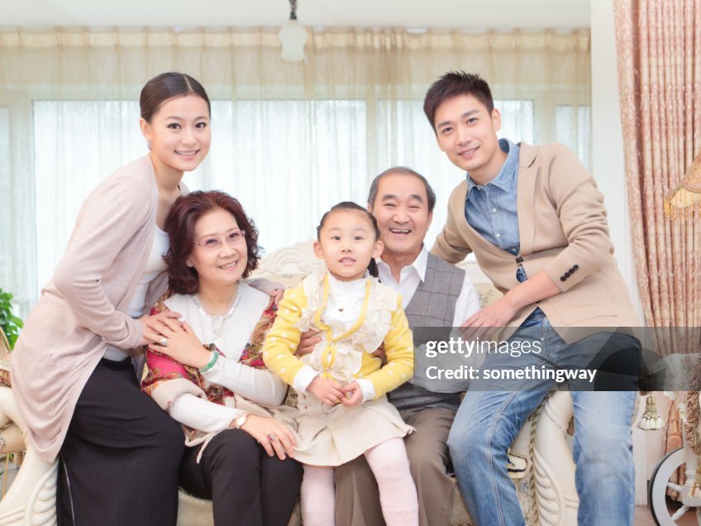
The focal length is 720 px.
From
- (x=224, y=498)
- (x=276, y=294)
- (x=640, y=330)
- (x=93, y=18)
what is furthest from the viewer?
(x=93, y=18)

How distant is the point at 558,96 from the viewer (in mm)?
5002

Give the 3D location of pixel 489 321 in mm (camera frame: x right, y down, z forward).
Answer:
(406, 170, 2109)

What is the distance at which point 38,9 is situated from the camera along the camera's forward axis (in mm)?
4564

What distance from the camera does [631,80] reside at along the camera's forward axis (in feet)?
10.9

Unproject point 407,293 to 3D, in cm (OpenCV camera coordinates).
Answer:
(18, 9, 224)

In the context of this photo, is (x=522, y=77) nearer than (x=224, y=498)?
No

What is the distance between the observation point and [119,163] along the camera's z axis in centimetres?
492

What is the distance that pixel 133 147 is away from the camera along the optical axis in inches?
196

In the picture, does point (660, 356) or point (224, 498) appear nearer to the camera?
point (224, 498)

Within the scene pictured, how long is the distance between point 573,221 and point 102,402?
141cm

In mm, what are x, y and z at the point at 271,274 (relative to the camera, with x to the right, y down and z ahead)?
(-330, 47, 2994)

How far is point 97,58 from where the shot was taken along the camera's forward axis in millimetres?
4872

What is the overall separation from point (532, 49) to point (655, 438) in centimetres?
279

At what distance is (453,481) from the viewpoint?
189cm

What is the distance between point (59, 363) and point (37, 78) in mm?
3645

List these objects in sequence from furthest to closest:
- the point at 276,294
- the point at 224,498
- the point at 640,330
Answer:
1. the point at 640,330
2. the point at 276,294
3. the point at 224,498

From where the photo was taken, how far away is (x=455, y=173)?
5.03m

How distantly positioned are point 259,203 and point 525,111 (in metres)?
1.97

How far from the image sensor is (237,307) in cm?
210

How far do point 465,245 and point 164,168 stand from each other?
41.3 inches

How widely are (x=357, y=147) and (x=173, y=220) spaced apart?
306cm
